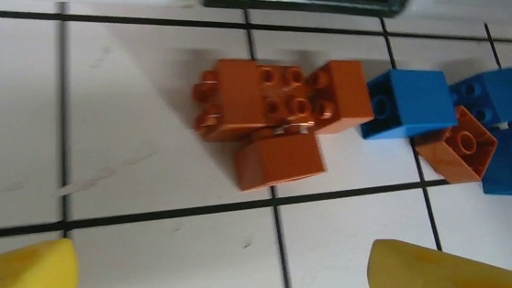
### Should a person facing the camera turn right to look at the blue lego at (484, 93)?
No

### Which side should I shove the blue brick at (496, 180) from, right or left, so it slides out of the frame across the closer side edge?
Left

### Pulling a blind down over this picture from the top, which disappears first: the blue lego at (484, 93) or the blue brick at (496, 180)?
The blue lego

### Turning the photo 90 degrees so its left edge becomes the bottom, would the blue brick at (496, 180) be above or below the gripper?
Above

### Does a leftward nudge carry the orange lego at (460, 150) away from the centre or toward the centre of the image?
Toward the centre

